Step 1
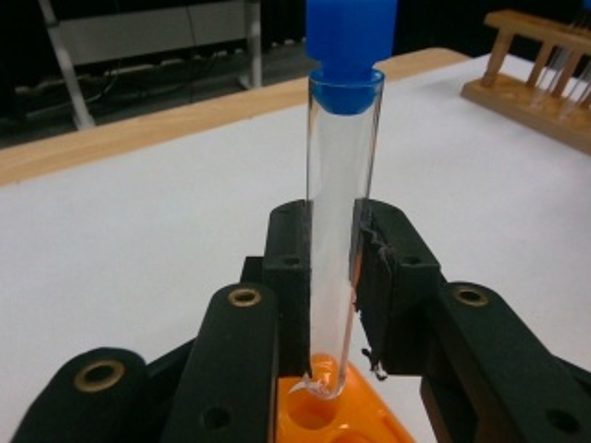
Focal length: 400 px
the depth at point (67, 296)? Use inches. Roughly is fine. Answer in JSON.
{"result_in": 9}

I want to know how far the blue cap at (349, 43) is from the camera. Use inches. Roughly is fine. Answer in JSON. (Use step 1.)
{"result_in": 2}

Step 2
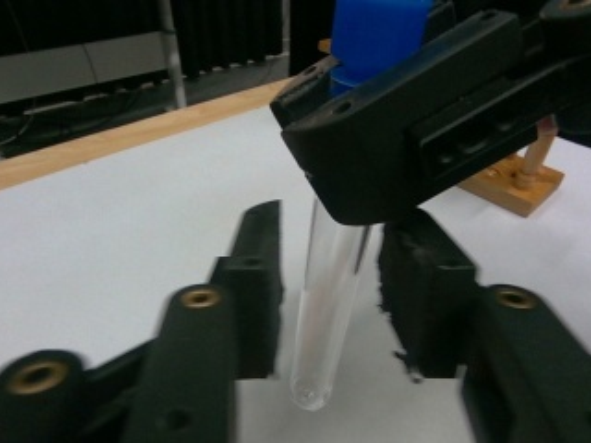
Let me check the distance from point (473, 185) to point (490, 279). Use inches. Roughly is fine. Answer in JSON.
{"result_in": 4}

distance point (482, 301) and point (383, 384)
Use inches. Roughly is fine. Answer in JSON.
{"result_in": 6}

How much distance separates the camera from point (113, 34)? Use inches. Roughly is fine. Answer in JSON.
{"result_in": 71}

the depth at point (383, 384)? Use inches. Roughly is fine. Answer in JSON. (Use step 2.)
{"result_in": 8}

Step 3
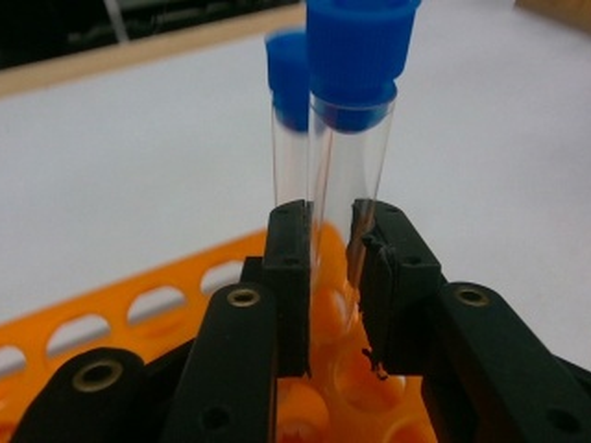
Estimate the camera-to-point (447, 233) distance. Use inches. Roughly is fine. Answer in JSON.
{"result_in": 8}

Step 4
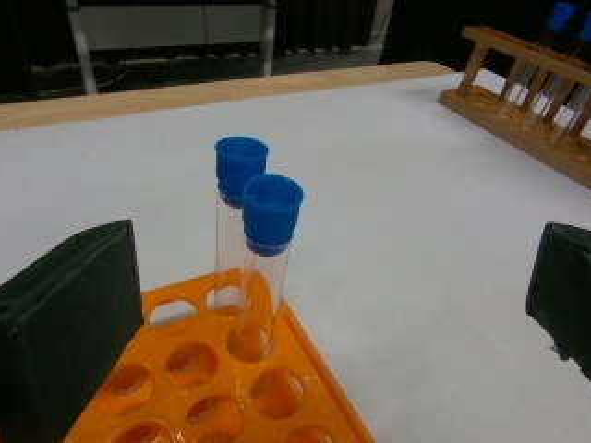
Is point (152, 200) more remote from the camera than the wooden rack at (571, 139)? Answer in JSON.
{"result": false}

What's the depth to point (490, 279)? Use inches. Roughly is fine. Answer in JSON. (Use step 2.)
{"result_in": 10}

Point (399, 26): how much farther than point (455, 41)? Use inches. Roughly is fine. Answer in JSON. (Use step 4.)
{"result_in": 8}

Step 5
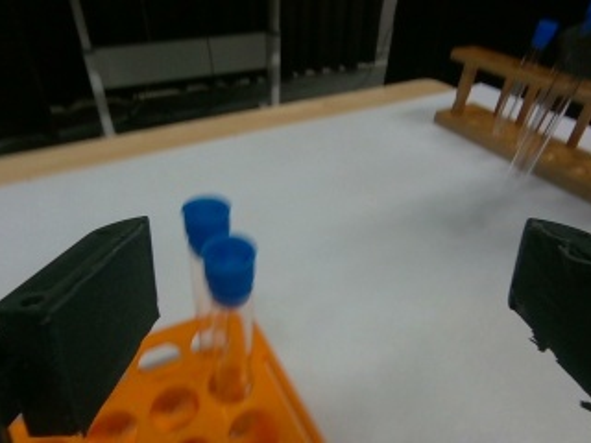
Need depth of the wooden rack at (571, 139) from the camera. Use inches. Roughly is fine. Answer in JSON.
{"result_in": 16}

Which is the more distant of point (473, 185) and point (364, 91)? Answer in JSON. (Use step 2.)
{"result": "point (473, 185)"}

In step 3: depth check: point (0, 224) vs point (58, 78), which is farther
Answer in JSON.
{"result": "point (58, 78)"}

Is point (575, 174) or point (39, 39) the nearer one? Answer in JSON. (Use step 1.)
{"result": "point (575, 174)"}

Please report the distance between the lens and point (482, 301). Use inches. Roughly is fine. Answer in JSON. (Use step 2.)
{"result_in": 3}

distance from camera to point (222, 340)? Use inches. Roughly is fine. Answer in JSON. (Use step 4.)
{"result_in": 6}

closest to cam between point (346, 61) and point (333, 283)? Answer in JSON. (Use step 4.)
{"result": "point (333, 283)"}

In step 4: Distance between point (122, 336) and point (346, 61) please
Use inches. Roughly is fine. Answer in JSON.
{"result_in": 101}

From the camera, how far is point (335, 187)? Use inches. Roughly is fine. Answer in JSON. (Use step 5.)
{"result_in": 14}

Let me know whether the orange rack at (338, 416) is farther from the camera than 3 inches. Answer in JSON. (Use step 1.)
{"result": true}

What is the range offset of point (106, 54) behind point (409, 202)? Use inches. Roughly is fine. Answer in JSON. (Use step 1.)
{"result_in": 47}

